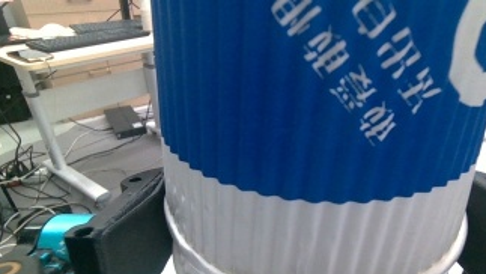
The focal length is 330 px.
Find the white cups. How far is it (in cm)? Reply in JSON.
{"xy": [313, 249], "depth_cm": 5.0}
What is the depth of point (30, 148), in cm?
177.8
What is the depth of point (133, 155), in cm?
181.0
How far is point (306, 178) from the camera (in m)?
0.05
